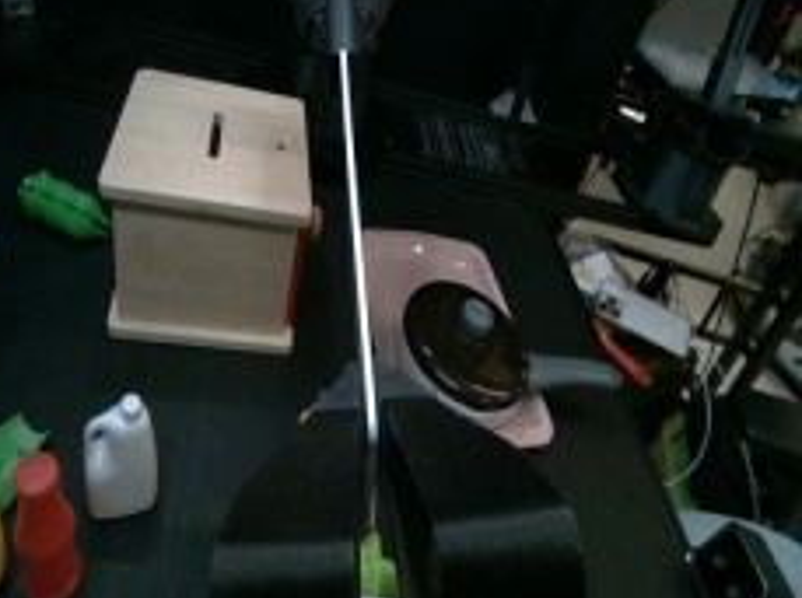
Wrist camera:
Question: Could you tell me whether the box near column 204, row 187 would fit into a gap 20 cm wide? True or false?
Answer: True

